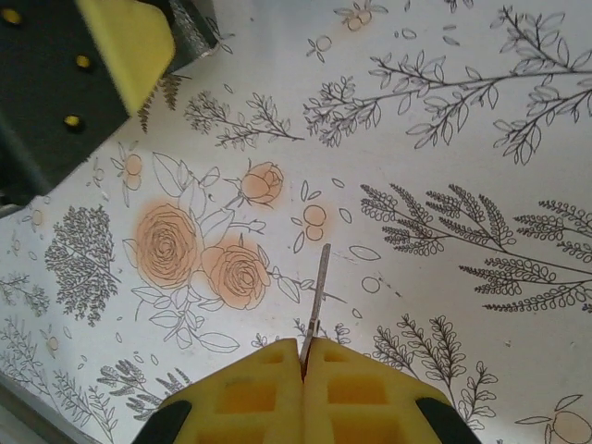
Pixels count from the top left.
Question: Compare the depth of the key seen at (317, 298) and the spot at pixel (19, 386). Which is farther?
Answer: the spot at pixel (19, 386)

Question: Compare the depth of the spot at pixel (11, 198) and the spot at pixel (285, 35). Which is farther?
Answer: the spot at pixel (285, 35)

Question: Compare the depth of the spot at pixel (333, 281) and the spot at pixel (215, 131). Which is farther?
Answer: the spot at pixel (215, 131)

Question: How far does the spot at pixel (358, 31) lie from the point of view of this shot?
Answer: 12.9cm

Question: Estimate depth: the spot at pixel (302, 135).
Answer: 13.8cm

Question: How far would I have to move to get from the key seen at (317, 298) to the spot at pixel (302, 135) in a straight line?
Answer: 6.1cm

